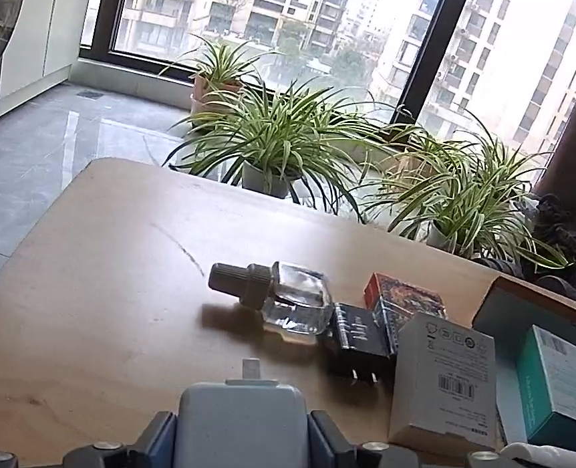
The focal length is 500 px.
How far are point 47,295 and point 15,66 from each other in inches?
50.11

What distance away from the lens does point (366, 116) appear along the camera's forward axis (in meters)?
1.896

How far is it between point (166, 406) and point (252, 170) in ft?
3.311

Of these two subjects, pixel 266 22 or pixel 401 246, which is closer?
pixel 401 246

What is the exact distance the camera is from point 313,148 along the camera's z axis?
47.07 inches

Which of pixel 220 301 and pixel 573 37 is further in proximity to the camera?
pixel 573 37

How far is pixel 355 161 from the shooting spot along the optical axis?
156.3 cm

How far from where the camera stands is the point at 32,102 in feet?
4.765

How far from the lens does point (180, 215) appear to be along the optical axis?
38.9cm

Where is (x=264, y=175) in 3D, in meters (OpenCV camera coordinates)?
(-0.055, -0.140, 1.186)

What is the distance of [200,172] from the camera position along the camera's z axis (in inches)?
45.10

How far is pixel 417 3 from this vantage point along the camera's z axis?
5.502 feet

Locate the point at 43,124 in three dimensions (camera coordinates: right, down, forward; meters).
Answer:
(-0.710, -0.348, 1.332)

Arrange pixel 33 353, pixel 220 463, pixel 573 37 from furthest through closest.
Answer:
1. pixel 573 37
2. pixel 33 353
3. pixel 220 463

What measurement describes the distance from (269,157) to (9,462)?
110.2 cm

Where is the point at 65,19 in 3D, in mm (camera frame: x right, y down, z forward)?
(-720, -752, 1462)

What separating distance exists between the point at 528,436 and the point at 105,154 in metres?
1.247

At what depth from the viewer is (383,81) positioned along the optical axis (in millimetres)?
1831

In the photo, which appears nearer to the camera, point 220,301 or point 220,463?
point 220,463

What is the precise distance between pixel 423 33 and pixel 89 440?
6.087ft

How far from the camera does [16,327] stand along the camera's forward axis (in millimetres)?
236

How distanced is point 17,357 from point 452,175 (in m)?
1.245

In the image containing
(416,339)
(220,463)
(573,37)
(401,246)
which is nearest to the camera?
(220,463)
